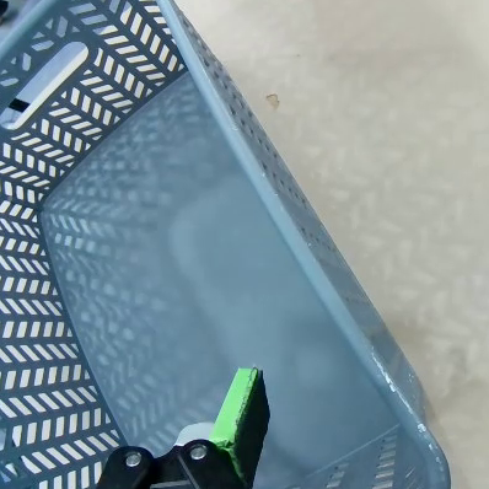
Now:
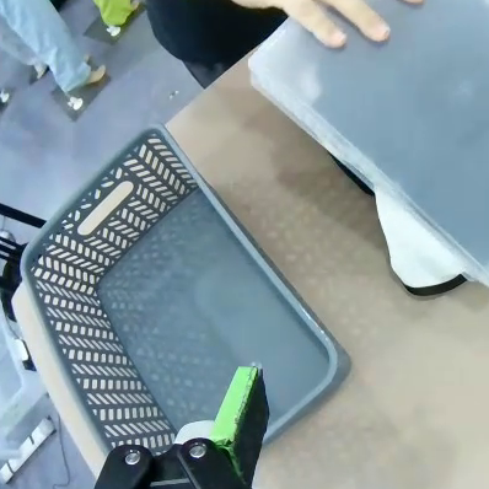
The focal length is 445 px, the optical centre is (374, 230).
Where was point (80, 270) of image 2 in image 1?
[11, 183]
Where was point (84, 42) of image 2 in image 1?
out of view
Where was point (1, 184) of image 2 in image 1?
hidden
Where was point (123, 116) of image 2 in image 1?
hidden
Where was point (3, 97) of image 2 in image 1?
out of view
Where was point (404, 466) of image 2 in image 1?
out of view
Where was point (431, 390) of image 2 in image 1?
out of view
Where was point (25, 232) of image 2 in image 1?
hidden
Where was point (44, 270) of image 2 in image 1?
out of view
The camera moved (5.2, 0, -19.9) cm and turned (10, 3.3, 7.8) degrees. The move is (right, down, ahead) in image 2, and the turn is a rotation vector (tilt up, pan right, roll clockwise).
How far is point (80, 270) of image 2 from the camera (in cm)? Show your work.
Same point in image 1: (11, 183)
Lens distortion: too large to triangulate
Estimated depth ~ 44.2 cm
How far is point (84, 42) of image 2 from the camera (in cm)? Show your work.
Same point in image 1: out of view, so can't triangulate
Estimated depth ~ 190.9 cm
